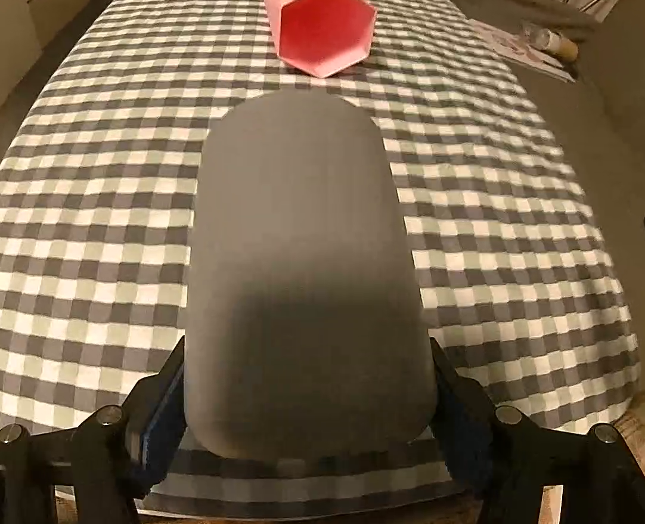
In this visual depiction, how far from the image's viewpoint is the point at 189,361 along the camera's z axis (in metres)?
0.08

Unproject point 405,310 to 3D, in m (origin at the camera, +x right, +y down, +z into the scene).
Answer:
(0.020, 0.012, 0.088)

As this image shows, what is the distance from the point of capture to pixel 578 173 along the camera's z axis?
22.19 inches

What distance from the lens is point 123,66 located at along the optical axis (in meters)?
0.21

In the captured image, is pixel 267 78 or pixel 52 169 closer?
pixel 52 169

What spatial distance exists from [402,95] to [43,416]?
274mm

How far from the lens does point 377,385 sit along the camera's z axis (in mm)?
78

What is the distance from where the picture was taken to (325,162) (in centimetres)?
9.7

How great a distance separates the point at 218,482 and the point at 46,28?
1.75 metres

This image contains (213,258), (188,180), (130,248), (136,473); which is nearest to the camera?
(136,473)

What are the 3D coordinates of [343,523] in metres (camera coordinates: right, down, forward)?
(0.009, 0.098, 0.112)

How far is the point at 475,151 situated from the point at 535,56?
91.5 centimetres

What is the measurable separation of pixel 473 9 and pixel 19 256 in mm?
1135

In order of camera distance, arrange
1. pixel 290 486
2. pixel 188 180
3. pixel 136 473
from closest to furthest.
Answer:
pixel 136 473
pixel 290 486
pixel 188 180

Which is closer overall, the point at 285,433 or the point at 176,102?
the point at 285,433

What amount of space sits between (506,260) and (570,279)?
0.05m

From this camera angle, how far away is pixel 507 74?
27.8 centimetres

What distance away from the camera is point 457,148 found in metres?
0.21

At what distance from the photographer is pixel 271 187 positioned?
9.2cm

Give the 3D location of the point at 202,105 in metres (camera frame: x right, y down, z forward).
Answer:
(-0.071, -0.093, 0.196)

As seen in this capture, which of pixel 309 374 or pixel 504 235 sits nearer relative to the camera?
pixel 309 374

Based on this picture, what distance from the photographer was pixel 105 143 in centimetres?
17.3

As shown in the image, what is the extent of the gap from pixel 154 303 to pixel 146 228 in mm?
37
